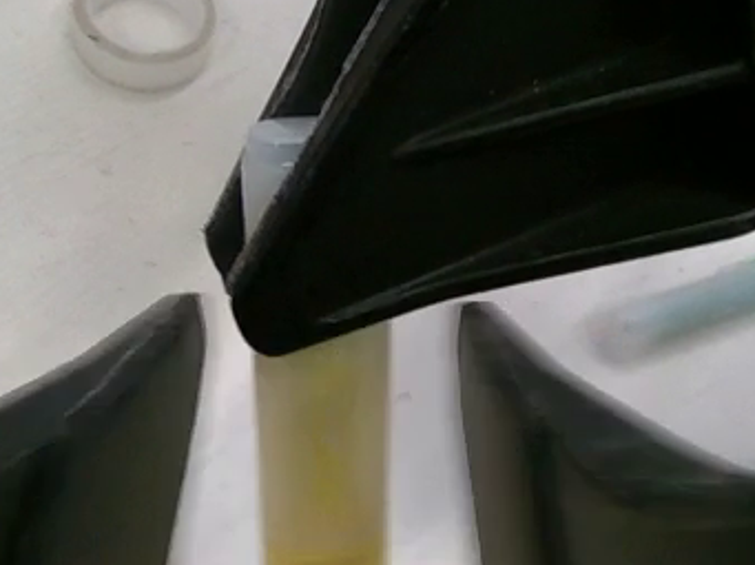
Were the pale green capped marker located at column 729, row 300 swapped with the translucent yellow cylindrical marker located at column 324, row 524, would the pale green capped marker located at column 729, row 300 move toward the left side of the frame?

yes

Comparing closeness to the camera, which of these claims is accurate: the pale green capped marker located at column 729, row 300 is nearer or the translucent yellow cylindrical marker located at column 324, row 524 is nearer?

the translucent yellow cylindrical marker is nearer

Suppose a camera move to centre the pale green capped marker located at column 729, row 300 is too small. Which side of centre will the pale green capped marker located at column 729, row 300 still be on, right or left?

right

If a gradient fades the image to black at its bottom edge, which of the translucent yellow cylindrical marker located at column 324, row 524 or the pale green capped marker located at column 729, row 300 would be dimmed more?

the translucent yellow cylindrical marker

